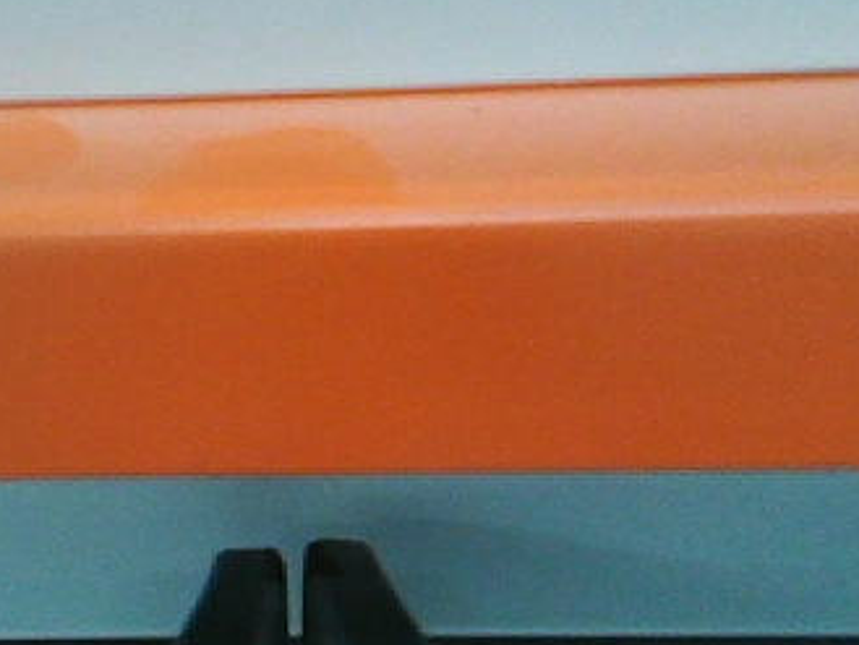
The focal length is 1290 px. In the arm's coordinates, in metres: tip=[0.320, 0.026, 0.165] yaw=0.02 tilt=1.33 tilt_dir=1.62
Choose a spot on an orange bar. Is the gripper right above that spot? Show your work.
Orange bar: at (842, 267)
Spot straight below the gripper: (287, 643)
Gap right in the image ≈ 0.040 m
Gap up in the image ≈ -0.009 m (as if seen from straight overhead; perspective puts the point's pixel above the landing spot)
Image right, in the arm's axes = (cos(yaw), sin(yaw)) = (cos(0.02), sin(0.02)) = (1.000, 0.020)
Image up, in the arm's axes = (-sin(yaw), cos(yaw)) = (-0.020, 1.000)
Move = gap right × image right + gap up × image up = 0.040 × (1.000, 0.020) + (-0.009) × (-0.020, 1.000) = (0.040, -0.008) m
Target = tip + move = (0.320, 0.026) + (0.040, -0.008) = (0.360, 0.018) m
Distance to move = √(0.040² + (-0.008)²) = 0.041 m
Lined up (within 0.02 m)? 0.041 ≥ 0.02, so no
